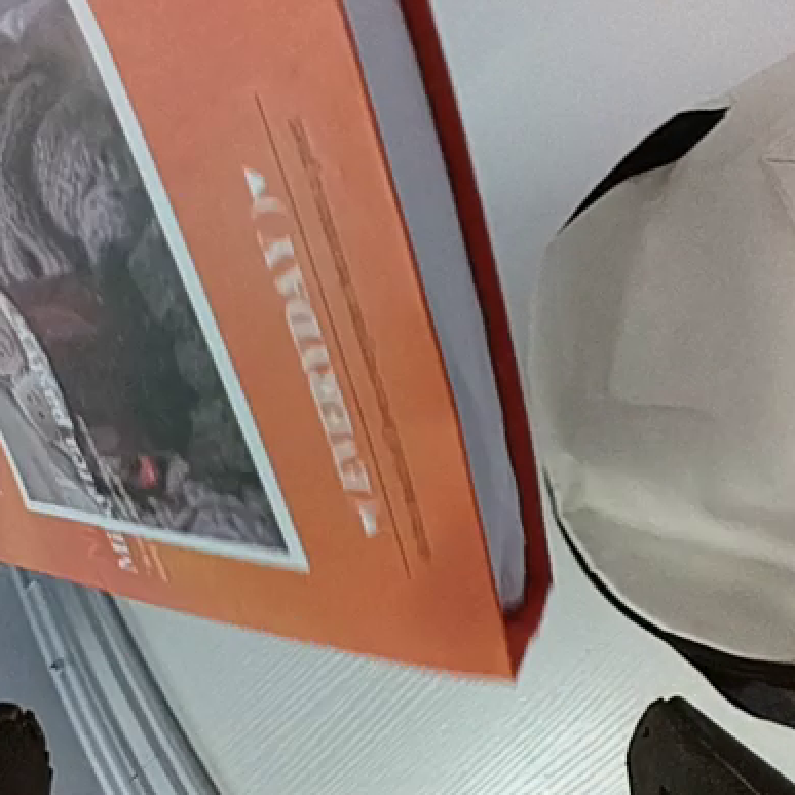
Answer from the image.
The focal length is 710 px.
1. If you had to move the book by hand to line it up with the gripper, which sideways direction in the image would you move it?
right
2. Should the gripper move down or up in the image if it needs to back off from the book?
down
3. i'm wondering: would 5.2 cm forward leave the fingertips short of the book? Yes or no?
yes
